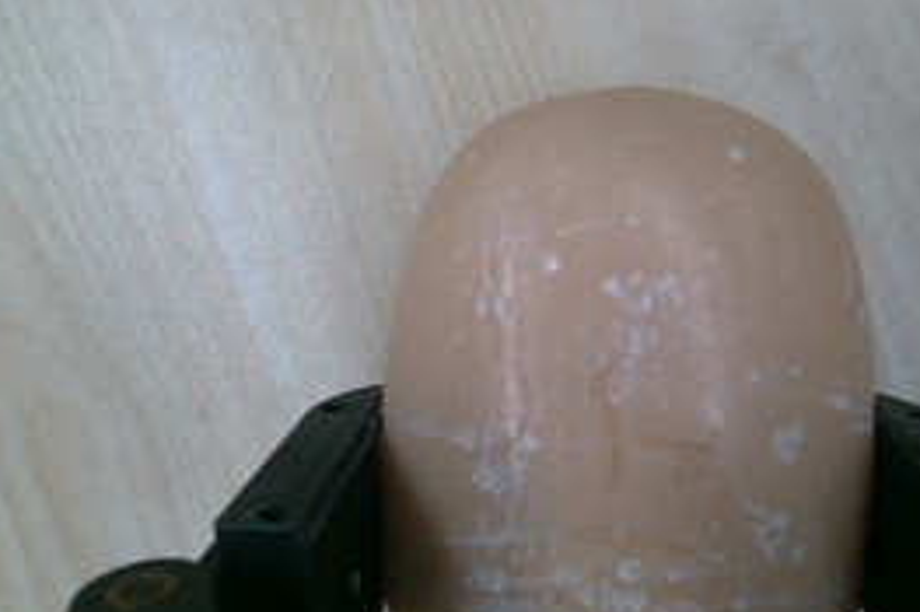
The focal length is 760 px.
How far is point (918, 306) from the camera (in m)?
0.11
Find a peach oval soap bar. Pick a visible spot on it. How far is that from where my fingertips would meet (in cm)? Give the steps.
Where the fingertips would meet: at (600, 439), depth ≈ 11.2 cm
Peach oval soap bar: at (627, 407), depth ≈ 7.0 cm
Forward = object depth - fingertip depth = 7.0 - 11.2 = -4.2 cm
Right of the fingertips ≈ -0.1 cm
Down from the fingertips ≈ -0.6 cm
Distance = √(forward² + right² + down²) = √((-4.2)² + (-0.1)² + (-0.6)²) = 4.2 cm
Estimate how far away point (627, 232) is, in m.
0.07
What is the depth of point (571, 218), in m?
0.07
